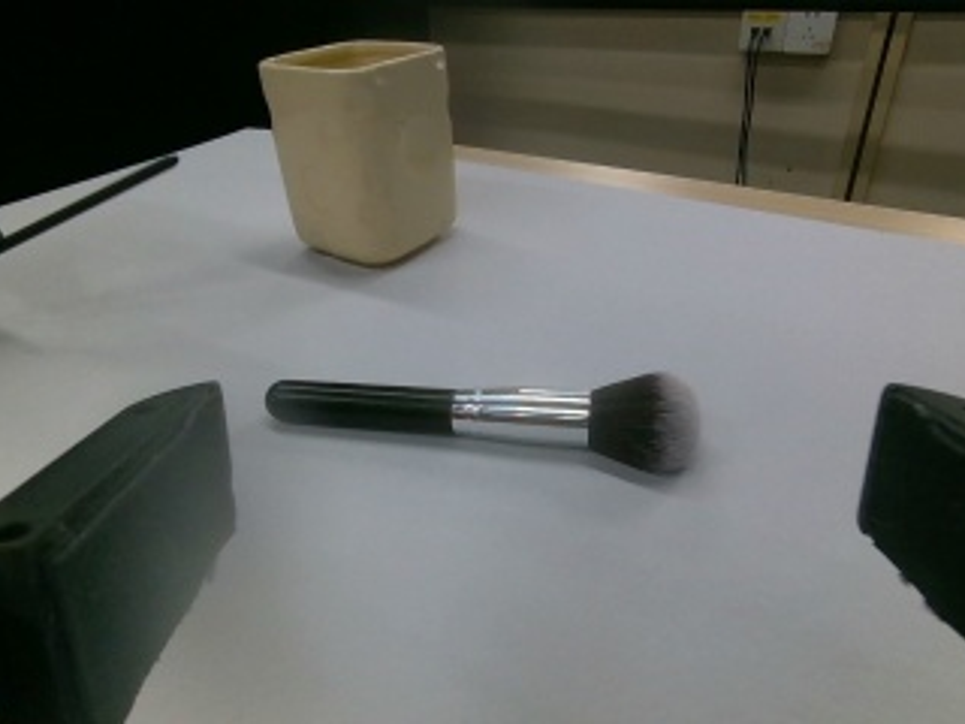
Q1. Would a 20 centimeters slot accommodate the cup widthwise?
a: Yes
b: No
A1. a: Yes

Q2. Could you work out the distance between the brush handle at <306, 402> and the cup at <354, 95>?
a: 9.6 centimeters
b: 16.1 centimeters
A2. b: 16.1 centimeters

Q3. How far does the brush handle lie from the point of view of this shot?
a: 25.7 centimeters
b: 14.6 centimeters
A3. a: 25.7 centimeters

